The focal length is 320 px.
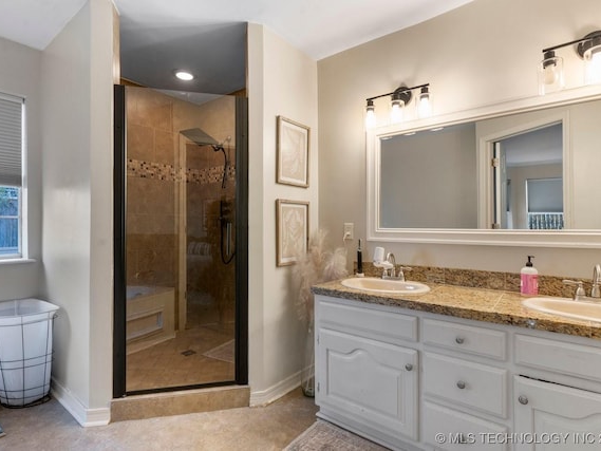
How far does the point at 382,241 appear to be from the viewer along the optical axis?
7.72 ft

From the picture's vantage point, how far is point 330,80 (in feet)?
8.62

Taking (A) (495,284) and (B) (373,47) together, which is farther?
(B) (373,47)

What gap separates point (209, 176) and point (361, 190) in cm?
113

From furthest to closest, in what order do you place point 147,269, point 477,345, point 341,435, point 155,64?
point 155,64 → point 147,269 → point 341,435 → point 477,345

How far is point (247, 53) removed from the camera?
2.21 metres

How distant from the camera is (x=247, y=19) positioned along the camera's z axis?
7.12 feet

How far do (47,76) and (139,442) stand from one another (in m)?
2.65

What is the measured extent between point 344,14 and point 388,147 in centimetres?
91

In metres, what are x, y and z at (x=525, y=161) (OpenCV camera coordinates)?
(1.25, -0.36, 1.85)

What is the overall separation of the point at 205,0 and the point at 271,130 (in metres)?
0.86

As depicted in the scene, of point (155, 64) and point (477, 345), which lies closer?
point (477, 345)

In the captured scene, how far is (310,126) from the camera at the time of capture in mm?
2628

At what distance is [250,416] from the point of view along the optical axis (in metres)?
2.04

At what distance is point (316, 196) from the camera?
2682mm

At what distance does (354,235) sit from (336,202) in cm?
31

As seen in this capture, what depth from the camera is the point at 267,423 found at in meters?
1.98

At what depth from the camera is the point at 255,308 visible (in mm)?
2189

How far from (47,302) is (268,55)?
241 cm

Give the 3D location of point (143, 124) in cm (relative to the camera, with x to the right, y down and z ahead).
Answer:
(-104, -67, 211)

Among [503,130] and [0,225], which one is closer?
[503,130]

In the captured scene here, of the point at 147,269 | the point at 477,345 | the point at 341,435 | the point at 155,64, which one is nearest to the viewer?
the point at 477,345

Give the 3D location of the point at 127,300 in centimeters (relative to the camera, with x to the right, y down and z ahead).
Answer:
(-110, 48, 203)
